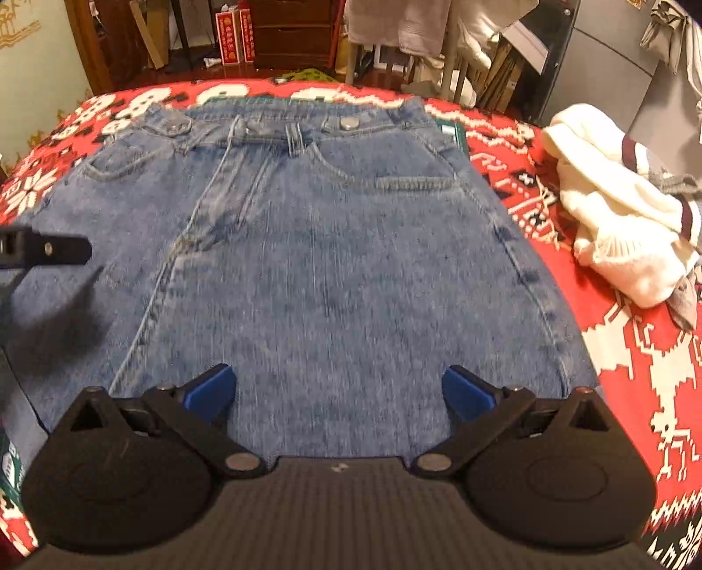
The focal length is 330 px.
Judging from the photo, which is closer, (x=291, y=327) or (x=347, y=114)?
(x=291, y=327)

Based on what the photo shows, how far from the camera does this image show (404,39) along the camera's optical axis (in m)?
0.713

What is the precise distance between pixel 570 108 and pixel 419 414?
329 millimetres

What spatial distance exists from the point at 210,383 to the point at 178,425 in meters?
0.043

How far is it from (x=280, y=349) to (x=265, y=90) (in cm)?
34.0

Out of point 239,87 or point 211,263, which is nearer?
point 211,263

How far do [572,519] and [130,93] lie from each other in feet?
2.040

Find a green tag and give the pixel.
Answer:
(453, 131)

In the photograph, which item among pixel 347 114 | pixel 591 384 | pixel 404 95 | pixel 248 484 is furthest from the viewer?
pixel 404 95

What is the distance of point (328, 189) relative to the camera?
0.219 m

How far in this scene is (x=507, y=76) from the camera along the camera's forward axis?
1191 millimetres

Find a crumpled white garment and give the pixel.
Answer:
[622, 228]

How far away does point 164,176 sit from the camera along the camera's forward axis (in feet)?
0.752

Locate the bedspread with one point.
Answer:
[637,350]

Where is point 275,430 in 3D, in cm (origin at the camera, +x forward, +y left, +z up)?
(13.9, 2.9, -6.6)

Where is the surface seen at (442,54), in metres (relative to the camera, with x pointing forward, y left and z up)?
(0.749, -0.310, 0.694)

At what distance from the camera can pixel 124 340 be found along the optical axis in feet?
0.515

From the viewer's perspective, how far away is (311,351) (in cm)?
16.0

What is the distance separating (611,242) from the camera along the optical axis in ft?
0.550

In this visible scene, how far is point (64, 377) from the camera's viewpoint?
0.465ft
